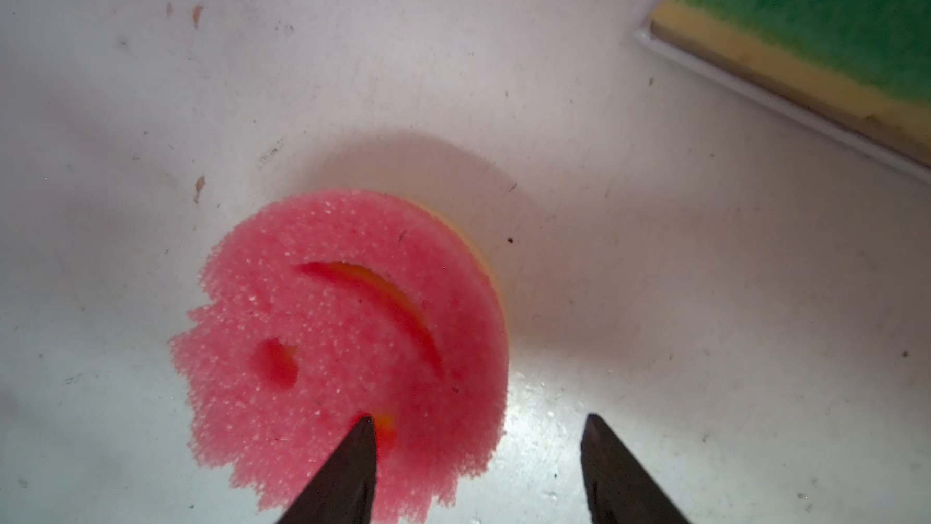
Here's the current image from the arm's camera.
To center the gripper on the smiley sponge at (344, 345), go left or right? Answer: left
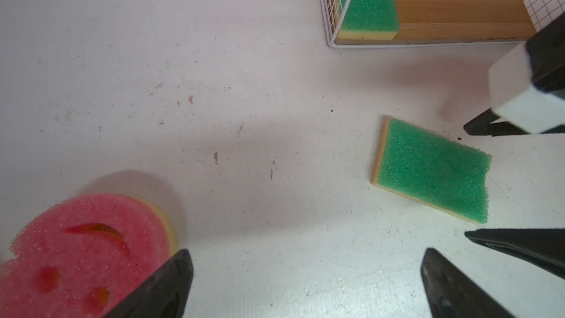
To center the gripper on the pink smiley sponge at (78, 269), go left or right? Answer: left
